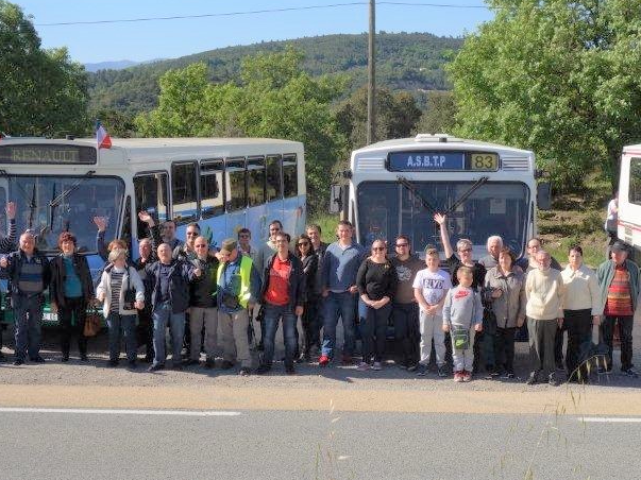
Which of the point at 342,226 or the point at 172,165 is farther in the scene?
the point at 172,165

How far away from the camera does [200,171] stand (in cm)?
1707

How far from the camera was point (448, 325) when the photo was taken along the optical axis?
40.0 feet

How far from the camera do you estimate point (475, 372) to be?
41.3 feet

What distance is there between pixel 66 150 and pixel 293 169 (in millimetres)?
9982

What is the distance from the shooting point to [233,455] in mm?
8873

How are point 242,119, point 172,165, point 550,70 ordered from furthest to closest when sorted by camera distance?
1. point 242,119
2. point 550,70
3. point 172,165

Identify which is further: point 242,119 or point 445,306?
point 242,119

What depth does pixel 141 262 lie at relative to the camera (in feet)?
42.9

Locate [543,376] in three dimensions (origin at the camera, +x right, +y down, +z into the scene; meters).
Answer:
(2.71, 1.66, 12.08)

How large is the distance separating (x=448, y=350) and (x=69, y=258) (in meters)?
5.12

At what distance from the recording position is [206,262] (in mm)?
12760

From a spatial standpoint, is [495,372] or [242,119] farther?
[242,119]

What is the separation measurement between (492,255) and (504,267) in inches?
10.4

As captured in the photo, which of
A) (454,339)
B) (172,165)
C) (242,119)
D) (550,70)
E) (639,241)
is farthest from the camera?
(242,119)

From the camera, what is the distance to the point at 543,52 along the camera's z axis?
31.3m

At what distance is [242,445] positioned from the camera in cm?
920

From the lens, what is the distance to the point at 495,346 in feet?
41.0

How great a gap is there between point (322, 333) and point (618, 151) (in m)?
20.6

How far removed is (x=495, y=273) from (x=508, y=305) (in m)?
0.44

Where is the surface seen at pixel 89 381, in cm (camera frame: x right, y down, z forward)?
(-280, 173, 1225)

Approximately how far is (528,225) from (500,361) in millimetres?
2149

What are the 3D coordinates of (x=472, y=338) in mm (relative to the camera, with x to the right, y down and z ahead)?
(1855, 1199, 12152)
